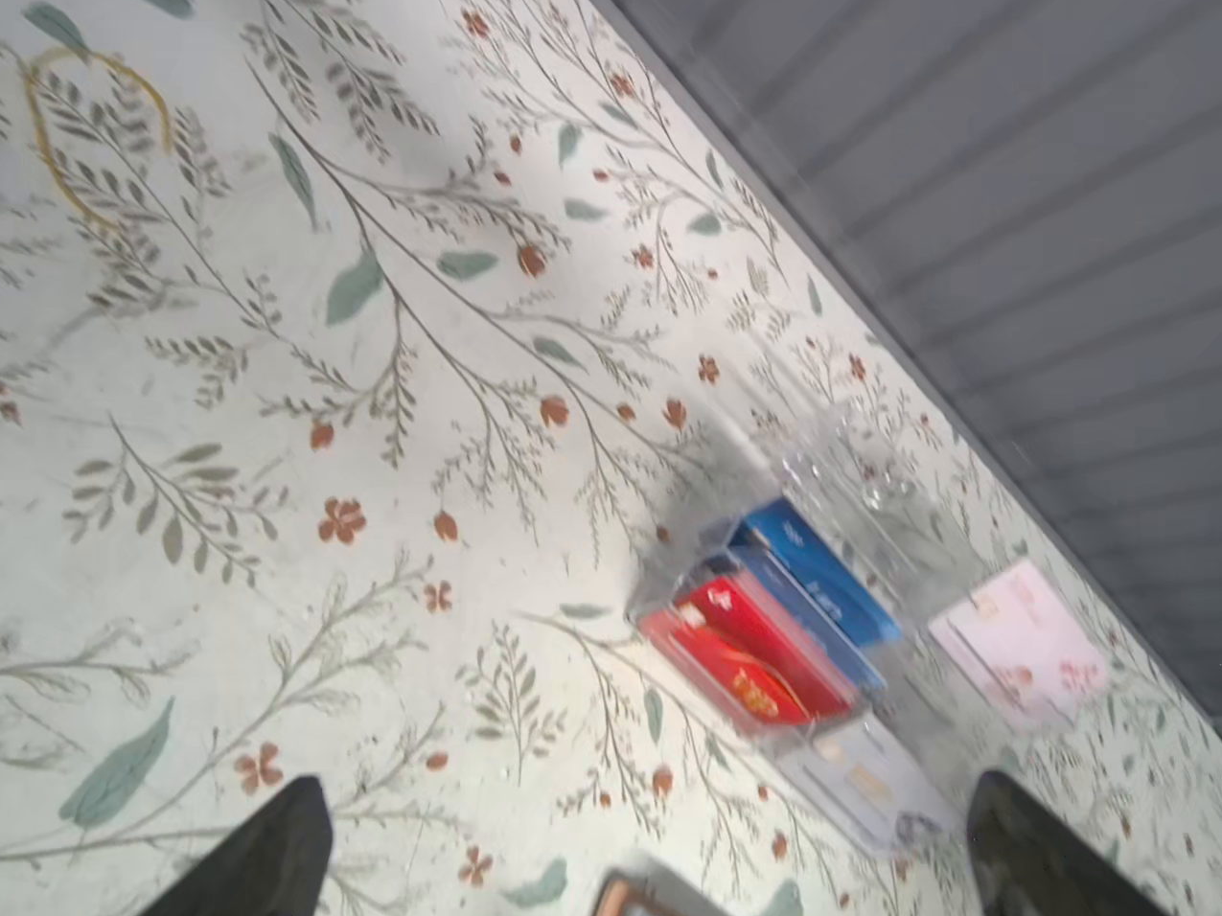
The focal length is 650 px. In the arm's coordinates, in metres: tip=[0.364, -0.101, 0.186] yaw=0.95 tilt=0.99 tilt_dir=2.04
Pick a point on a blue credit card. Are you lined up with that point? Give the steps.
Blue credit card: at (774, 527)
Where the gripper would land if it went straight down: (350, 759)
Error right in the picture ≈ 0.147 m
Error up in the picture ≈ 0.083 m
Picture right, in the arm's axes = (cos(yaw), sin(yaw)) = (cos(0.95), sin(0.95)) = (0.582, 0.813)
Picture up, in the arm's axes = (-sin(yaw), cos(yaw)) = (-0.813, 0.582)
Move = error right · picture right + error up · picture up = 0.147 · (0.582, 0.813) + 0.083 · (-0.813, 0.582) = (0.018, 0.168) m
New position = tip + move = (0.364, -0.101) + (0.018, 0.168) = (0.382, 0.067) m
Length of the move = √(0.018² + 0.168²) = 0.169 m
Lined up (within 0.02 m)? 0.169 ≥ 0.02, so no
